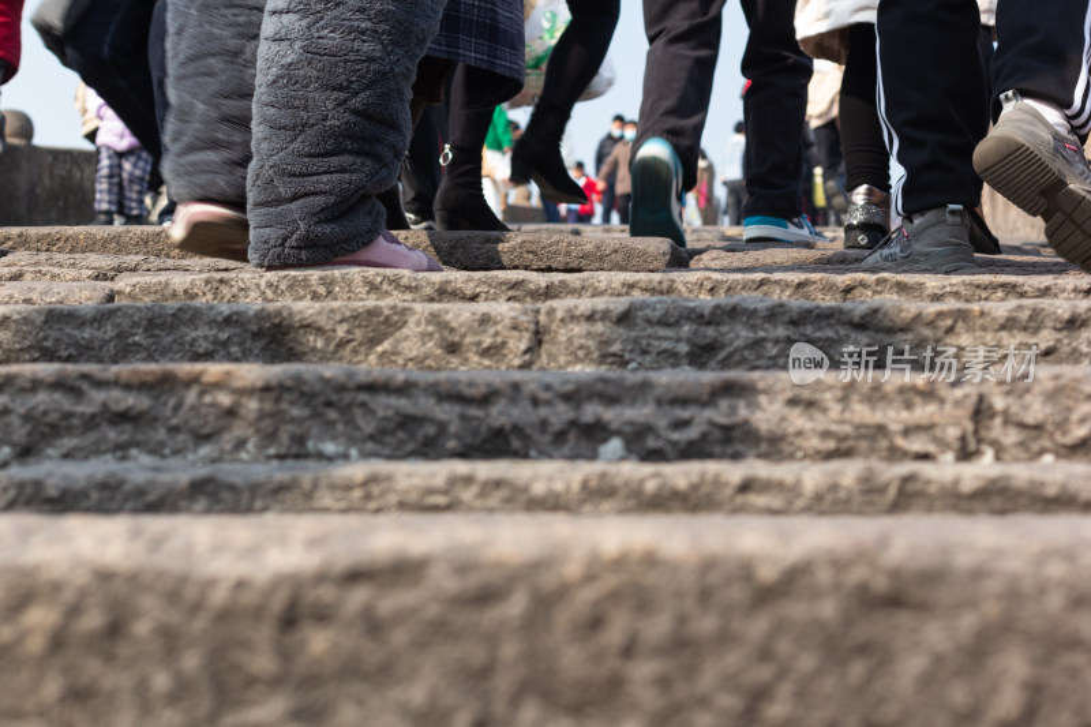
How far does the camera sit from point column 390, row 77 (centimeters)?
It's roughly 219.1 cm from the lens.
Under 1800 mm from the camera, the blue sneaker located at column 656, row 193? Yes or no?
no
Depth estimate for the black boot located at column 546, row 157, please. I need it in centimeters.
Close to 312.5 cm.
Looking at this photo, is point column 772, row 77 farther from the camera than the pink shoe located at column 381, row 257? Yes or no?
yes
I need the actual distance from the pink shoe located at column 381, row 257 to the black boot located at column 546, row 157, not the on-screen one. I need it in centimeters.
About 91.0 cm, straight-line.
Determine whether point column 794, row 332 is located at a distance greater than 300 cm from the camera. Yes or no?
no
